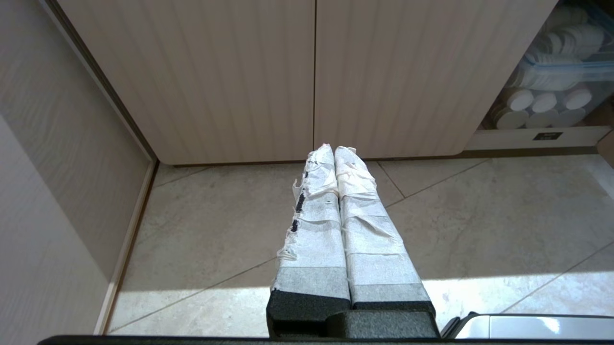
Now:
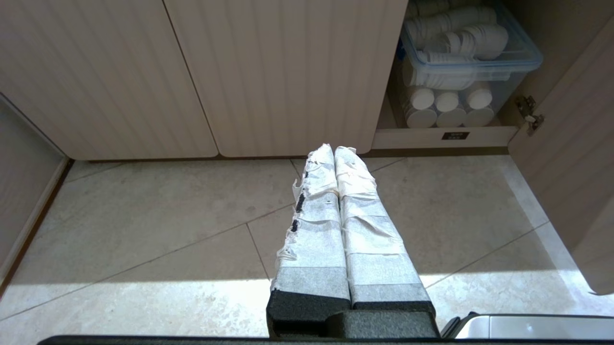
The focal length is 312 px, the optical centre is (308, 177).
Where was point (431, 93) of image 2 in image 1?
[531, 94]
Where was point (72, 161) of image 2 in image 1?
[157, 165]
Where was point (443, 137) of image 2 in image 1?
[535, 137]
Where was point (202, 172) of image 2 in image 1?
[291, 175]
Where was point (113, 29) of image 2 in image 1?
[257, 33]
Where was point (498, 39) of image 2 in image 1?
[595, 39]
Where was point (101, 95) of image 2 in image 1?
[218, 99]
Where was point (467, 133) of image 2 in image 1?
[560, 133]
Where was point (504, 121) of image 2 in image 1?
[592, 121]
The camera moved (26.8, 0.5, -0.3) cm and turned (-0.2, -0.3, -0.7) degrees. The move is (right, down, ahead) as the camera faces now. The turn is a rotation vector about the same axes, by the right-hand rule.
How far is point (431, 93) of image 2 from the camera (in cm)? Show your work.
Same point in image 1: (531, 94)
Lens distortion: small
Without the rotation = (531, 94) rotated by (0.2, 0.3, 0.7) degrees = (535, 95)
Shift in x = 535 - 431 = 104 px
Pixels from centre = 535 - 308 = 227 px
Depth = (focal length · move right - pixels from centre · move ahead) / shift = (312 · 26.8 - 227 · (-0.3)) / 104 = (8361.6 - (-68.1)) / 104 = 8429.7 / 104 = 81.1 cm
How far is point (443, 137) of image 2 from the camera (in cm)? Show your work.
Same point in image 1: (535, 137)
Lens distortion: small
Without the rotation = (535, 137) rotated by (0.2, 0.3, 0.7) degrees = (538, 139)
Shift in x = 538 - 443 = 95 px
Pixels from centre = 538 - 308 = 230 px
Depth = (focal length · move right - pixels from centre · move ahead) / shift = (312 · 26.8 - 230 · (-0.3)) / 95 = (8361.6 - (-69)) / 95 = 8430.6 / 95 = 88.7 cm
